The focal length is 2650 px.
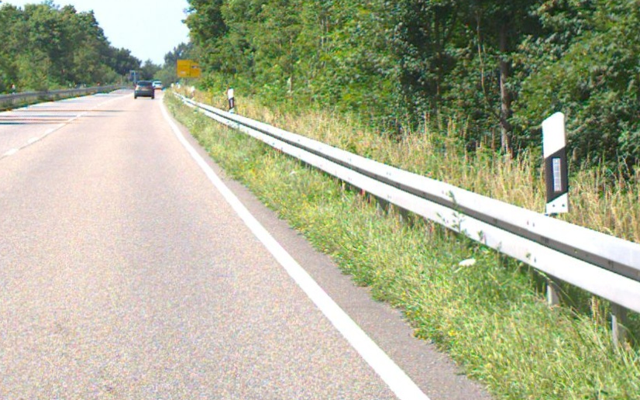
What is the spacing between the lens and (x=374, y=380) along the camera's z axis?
544 inches

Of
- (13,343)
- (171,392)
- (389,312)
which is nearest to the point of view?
(171,392)

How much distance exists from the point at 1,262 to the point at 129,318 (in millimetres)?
5316

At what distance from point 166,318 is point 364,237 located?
19.0 feet

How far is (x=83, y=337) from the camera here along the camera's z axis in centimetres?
1587

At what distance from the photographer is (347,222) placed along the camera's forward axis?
937 inches

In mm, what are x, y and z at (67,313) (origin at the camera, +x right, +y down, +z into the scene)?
(-1657, 741, 17357)

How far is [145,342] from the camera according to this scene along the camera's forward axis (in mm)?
15603

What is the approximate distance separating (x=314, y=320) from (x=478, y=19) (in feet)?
111

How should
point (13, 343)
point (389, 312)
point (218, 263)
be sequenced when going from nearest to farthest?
point (13, 343)
point (389, 312)
point (218, 263)

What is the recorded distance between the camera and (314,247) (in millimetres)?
24478

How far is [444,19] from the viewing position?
1950 inches

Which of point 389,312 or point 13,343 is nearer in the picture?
point 13,343

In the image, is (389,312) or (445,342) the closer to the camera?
(445,342)

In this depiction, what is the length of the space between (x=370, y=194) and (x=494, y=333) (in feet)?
48.8

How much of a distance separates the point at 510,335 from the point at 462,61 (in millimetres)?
36277

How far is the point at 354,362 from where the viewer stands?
14.6 m

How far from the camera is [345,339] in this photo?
1592 cm

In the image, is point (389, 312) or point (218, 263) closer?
point (389, 312)

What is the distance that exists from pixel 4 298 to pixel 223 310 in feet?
5.34

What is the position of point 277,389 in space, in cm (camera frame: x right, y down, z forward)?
(-21, 95, 1344)

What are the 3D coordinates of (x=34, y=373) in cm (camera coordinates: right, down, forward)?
(-150, 90, 1390)

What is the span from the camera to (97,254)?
23.4 metres
